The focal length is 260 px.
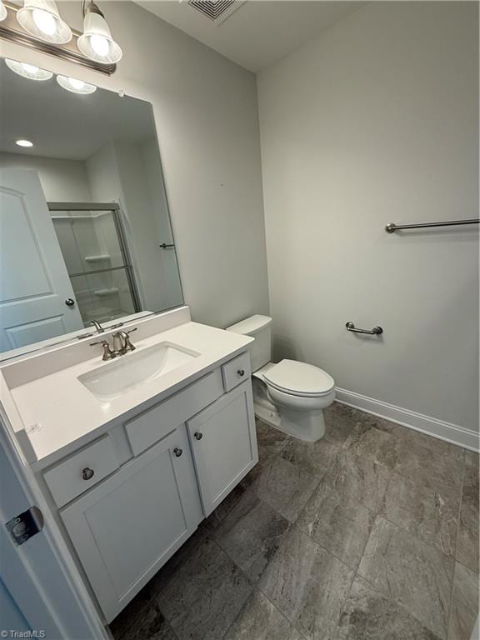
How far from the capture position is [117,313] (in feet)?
4.40

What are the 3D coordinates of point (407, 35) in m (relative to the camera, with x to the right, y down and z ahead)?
(0.78, -1.34, 1.24)

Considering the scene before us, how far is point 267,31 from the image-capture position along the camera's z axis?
1.41 meters

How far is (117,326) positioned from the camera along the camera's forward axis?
52.3 inches

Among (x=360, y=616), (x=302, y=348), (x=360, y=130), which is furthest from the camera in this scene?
(x=302, y=348)

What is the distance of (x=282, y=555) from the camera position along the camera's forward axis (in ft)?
3.74

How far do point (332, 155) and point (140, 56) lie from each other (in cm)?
112

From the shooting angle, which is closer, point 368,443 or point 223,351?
point 223,351

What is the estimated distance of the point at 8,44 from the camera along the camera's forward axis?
0.93 m

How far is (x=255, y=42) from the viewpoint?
1.50 metres

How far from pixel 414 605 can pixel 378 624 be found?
0.51 feet

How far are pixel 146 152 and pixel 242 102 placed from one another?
2.80ft

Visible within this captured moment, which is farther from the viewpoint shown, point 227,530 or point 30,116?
point 227,530

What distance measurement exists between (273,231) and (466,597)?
2.08m

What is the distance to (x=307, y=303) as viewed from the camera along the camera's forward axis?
2.01m

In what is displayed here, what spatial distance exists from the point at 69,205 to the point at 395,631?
6.57 ft

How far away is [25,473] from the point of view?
45cm

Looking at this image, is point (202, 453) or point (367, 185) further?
point (367, 185)

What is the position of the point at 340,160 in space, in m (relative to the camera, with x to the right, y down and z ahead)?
(0.60, -0.96, 1.58)

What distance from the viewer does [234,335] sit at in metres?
1.33

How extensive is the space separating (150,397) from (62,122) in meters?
1.17

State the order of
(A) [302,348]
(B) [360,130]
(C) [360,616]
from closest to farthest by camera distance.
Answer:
1. (C) [360,616]
2. (B) [360,130]
3. (A) [302,348]

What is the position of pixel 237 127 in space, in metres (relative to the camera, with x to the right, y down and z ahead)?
(-0.02, -1.25, 1.72)
